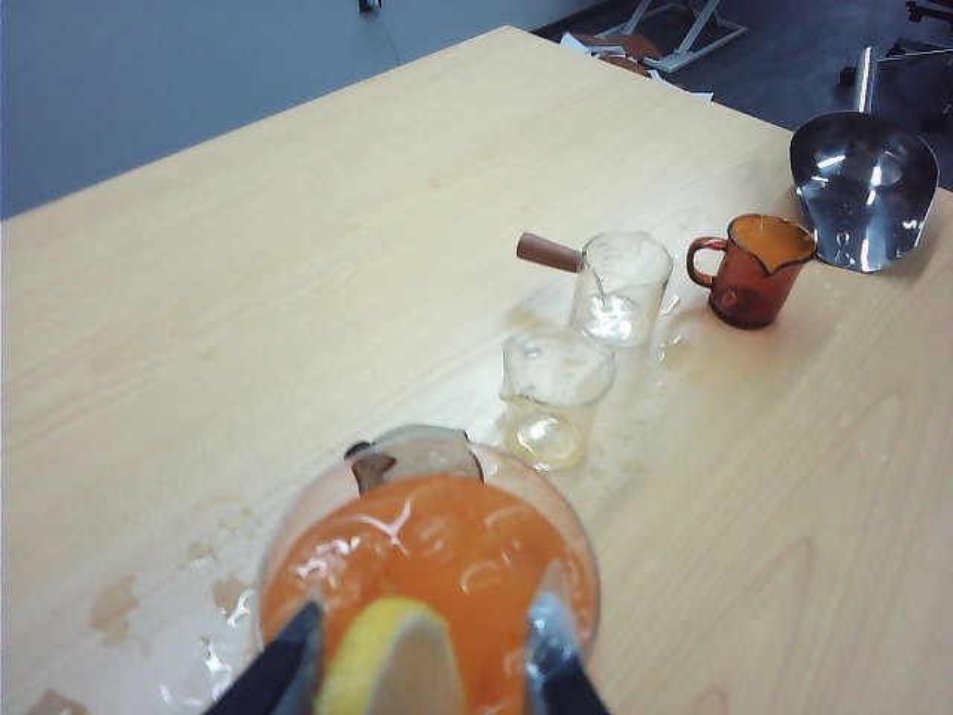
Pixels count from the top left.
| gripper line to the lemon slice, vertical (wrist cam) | Down 0.7 centimetres |
